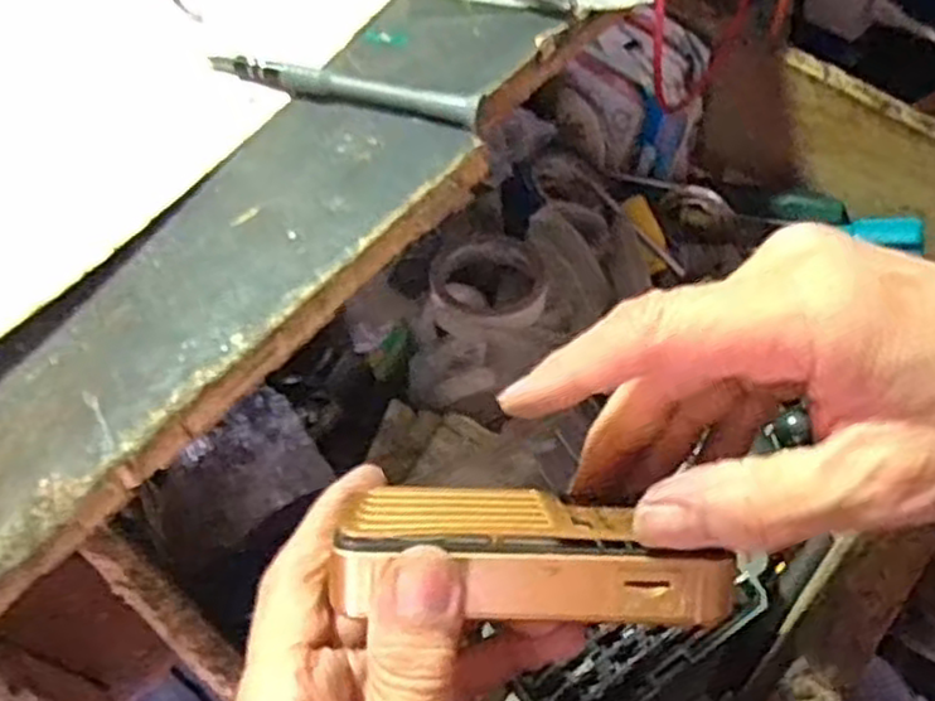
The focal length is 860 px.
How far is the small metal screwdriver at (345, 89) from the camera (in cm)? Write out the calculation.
Edges: (210, 65), (478, 110)
Actual span across the line of sight ≈ 9.8 cm
Span in the image = √((478 - 210)² + (110 - 65)²) = 272 px
Depth = focal length × actual span / span in the image = 860 × 9.8 / 272 = 31.0 cm
